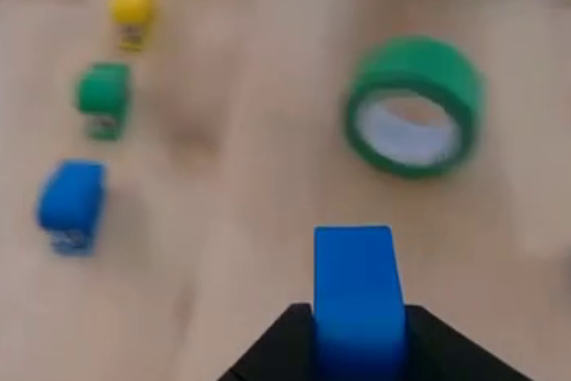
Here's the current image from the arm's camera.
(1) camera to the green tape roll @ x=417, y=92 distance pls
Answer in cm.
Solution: It's about 21.5 centimetres away.
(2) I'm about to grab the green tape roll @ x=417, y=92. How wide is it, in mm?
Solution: 55 millimetres wide.
